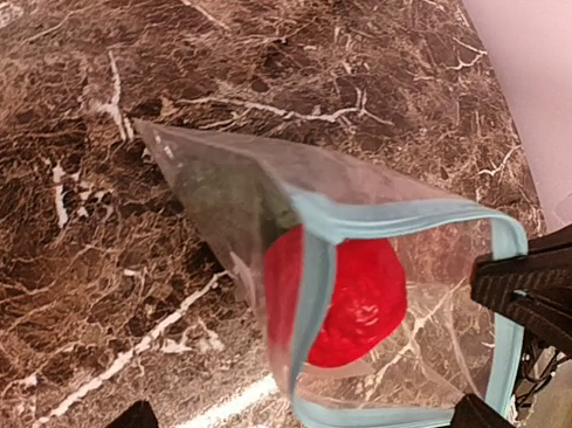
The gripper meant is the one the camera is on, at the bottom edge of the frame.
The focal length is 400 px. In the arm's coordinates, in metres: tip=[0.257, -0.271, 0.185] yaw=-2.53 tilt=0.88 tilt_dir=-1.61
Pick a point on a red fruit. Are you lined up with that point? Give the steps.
Red fruit: at (369, 299)
Spot straight below the gripper: (142, 354)
Gap right in the picture ≈ 0.062 m
Gap up in the picture ≈ 0.033 m
Picture right, in the arm's axes = (cos(yaw), sin(yaw)) = (cos(-2.53), sin(-2.53)) = (-0.819, -0.574)
Picture up, in the arm's axes = (-sin(yaw), cos(yaw)) = (0.574, -0.819)
Move = gap right * picture right + gap up * picture up = 0.062 * (-0.819, -0.574) + 0.033 * (0.574, -0.819) = (-0.032, -0.063) m
New position = tip + move = (0.257, -0.271) + (-0.032, -0.063) = (0.225, -0.334) m
Distance to move = sqrt((-0.032)^2 + (-0.063)^2) = 0.071 m
Lined up (within 0.02 m)? 0.071 >= 0.02, so no
